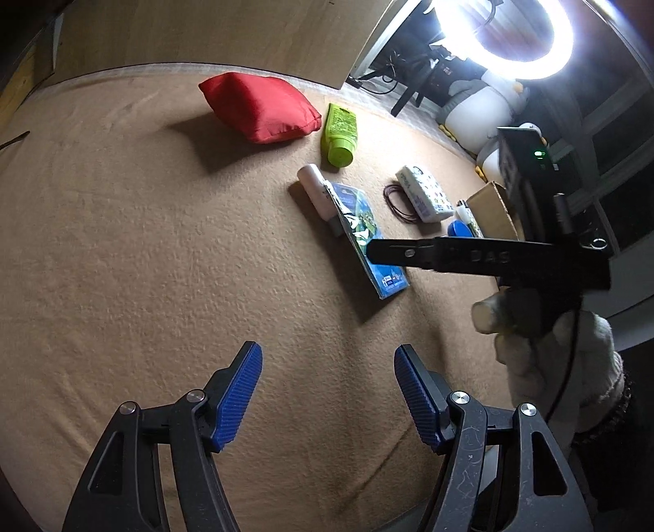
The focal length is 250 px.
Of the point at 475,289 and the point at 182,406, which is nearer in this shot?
the point at 182,406

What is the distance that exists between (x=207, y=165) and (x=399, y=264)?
184mm

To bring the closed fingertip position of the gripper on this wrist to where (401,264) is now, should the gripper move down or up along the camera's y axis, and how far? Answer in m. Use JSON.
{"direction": "up", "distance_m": 0.045}

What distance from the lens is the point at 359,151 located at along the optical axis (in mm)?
291

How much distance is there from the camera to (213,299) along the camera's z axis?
158 millimetres

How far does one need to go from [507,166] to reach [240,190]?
216 millimetres

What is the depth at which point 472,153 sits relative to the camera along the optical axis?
0.526 meters

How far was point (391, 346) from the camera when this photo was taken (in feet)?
0.676

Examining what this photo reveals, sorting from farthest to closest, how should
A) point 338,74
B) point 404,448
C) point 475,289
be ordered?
point 338,74 → point 475,289 → point 404,448

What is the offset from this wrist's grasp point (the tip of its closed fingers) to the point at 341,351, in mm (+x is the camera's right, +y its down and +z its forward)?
(10, 20, 54)

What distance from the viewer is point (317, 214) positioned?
22.3 centimetres

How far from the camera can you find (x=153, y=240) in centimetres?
15.0

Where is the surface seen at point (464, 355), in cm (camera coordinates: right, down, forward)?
(15.3, 8.6, 24.4)

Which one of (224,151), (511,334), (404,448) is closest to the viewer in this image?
(511,334)

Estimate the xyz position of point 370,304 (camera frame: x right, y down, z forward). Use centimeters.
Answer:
(3.5, 2.2, 21.2)

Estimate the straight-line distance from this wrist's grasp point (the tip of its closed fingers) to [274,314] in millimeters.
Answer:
58

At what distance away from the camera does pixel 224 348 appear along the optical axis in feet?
0.493

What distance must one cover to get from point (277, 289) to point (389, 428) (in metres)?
0.143

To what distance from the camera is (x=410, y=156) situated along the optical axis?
35.2cm

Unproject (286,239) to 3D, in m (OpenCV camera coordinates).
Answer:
(-0.034, -0.032, 0.200)

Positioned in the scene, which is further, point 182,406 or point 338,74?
point 338,74

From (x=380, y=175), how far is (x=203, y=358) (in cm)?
27.5

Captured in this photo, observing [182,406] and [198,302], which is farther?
[198,302]

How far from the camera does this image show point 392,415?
18.2cm

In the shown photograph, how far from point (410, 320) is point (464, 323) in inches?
3.60

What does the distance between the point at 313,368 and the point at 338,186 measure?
0.156 m

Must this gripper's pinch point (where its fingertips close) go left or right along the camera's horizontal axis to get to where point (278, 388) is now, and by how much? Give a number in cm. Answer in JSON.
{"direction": "left", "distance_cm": 3.3}
